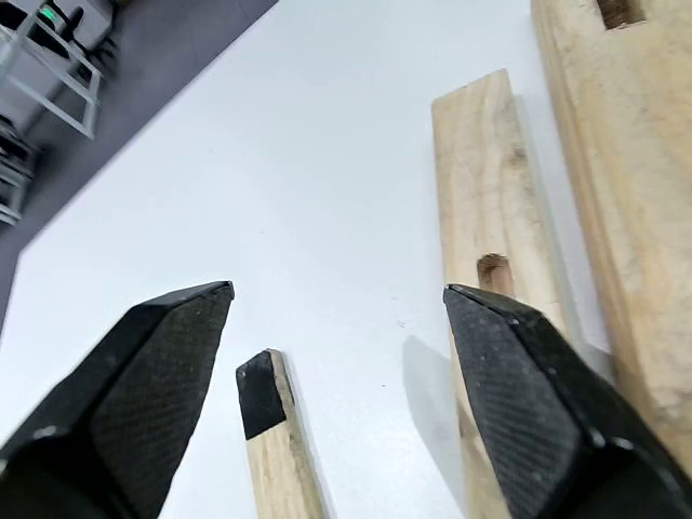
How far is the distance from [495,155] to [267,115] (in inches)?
8.27

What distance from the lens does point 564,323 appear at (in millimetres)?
111

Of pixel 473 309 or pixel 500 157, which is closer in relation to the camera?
pixel 473 309

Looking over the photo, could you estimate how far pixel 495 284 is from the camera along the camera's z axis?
0.127 m

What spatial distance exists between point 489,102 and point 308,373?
0.159m

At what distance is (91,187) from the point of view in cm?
39.9

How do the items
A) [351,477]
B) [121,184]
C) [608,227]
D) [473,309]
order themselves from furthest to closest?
1. [121,184]
2. [351,477]
3. [608,227]
4. [473,309]

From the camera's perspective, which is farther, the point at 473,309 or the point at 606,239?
the point at 606,239

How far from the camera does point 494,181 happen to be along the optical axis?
137 millimetres

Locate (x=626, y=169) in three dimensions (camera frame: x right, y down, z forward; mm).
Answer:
(97, -37, 112)

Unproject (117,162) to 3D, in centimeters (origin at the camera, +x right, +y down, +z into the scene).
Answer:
(-27.4, -13.6, 39.3)

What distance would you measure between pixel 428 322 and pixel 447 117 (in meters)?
0.101

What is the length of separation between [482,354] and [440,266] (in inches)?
3.32

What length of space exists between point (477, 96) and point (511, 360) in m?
0.144

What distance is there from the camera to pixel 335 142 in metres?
0.226

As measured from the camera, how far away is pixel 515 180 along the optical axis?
0.439 feet

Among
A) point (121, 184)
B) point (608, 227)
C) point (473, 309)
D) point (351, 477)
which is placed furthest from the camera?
point (121, 184)

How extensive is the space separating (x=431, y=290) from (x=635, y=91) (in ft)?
0.349

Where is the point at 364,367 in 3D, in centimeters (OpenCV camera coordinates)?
(0.9, 4.3, 15.5)

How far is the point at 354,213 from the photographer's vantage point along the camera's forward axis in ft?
0.633

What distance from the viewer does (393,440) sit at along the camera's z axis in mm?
136

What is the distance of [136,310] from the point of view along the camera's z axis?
66 millimetres

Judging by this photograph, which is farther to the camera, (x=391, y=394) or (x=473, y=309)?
(x=391, y=394)
